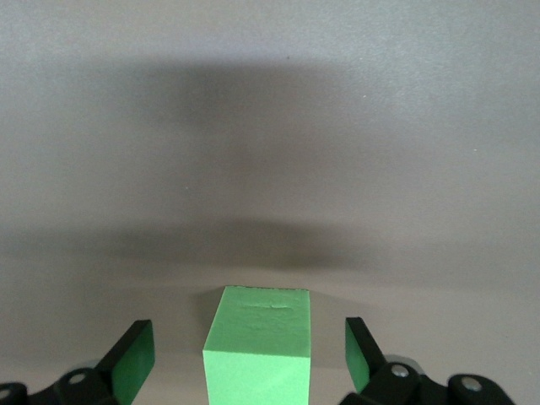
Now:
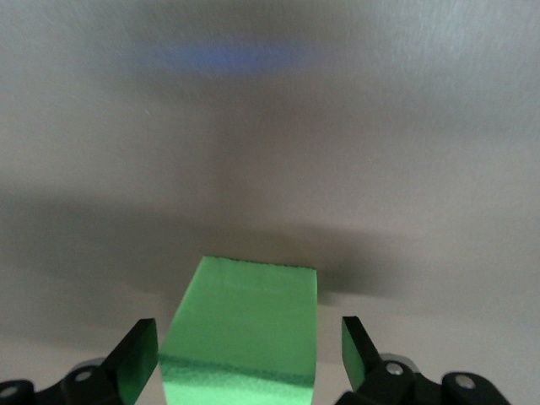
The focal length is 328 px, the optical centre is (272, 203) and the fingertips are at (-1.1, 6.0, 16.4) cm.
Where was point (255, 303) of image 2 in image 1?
[266, 315]
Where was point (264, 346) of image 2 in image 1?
[275, 342]
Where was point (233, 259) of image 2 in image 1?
[247, 287]
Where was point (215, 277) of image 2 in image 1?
[236, 299]
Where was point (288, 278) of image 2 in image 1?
[288, 297]
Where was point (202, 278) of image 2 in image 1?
[227, 300]
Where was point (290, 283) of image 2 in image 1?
[290, 300]
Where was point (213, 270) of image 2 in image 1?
[234, 295]
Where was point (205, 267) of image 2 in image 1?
[227, 294]
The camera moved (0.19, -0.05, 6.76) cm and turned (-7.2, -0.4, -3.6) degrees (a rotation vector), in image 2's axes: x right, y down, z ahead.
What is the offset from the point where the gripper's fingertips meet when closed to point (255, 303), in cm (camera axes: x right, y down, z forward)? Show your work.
Match in image 1: (266, 315)
Lens distortion: small
With the camera's turn undone = (266, 315) rotated by (7.2, 0.4, 3.6) degrees = (263, 270)
Parallax in y = 270 - 303 = -33 px
Pixels from centre = 270 - 203 = 67 px
Depth = (focal length * move down - pixels from centre * move ahead) / parallax = (328 * (-0.05) - 67 * 6.76) / (-33) = (-16.4 - 452.92) / (-33) = -469.32 / (-33) = 14.2 cm
Right of the camera = (x - centre x) * depth / focal length = (255 - 272) * 14.2 / 328 = -0.7 cm
Down from the camera = (y - centre y) * depth / focal length = (303 - 203) * 14.2 / 328 = 4.3 cm
Offset = (right, down, depth) - fingertips = (-0.7, 4.3, 14.2) - (-1.1, 6.0, 16.4) = (0.4, -1.7, -2.2) cm
Between the fingers? no
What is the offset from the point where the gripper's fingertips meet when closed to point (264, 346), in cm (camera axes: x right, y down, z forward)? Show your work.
Match in image 1: (275, 342)
Lens distortion: small
With the camera's turn undone = (275, 342) rotated by (7.2, 0.4, 3.6) degrees = (270, 296)
Parallax in y = 296 - 346 = -50 px
Pixels from centre = 296 - 203 = 93 px
Depth = (focal length * move down - pixels from centre * move ahead) / parallax = (328 * (-0.05) - 93 * 6.76) / (-50) = (-16.4 - 628.68) / (-50) = -645.08 / (-50) = 12.9 cm
Right of the camera = (x - centre x) * depth / focal length = (264 - 272) * 12.9 / 328 = -0.3 cm
Down from the camera = (y - centre y) * depth / focal length = (346 - 203) * 12.9 / 328 = 5.6 cm
Offset = (right, down, depth) - fingertips = (-0.3, 5.6, 12.9) - (-1.1, 6.0, 16.4) = (0.8, -0.4, -3.5) cm
Between the fingers? maybe
